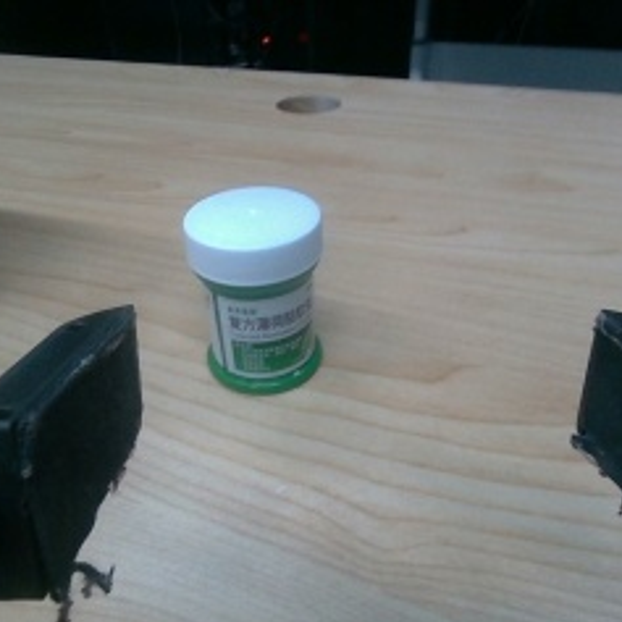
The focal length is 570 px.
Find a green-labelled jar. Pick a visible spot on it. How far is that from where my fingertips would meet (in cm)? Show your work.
Where the fingertips would meet: pixel (348, 347), depth ≈ 11.2 cm
Green-labelled jar: pixel (253, 227), depth ≈ 16.2 cm
Forward = object depth - fingertip depth = 16.2 - 11.2 = 5.0 cm
Right of the fingertips ≈ -2.3 cm
Down from the fingertips ≈ -3.1 cm
Total distance = sqrt(forward^2 + right^2 + down^2) = sqrt(5.0^2 + (-2.3)^2 + (-3.1)^2) = 6.3 cm
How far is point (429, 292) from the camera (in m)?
0.23
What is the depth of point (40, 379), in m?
0.07
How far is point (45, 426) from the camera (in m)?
0.07
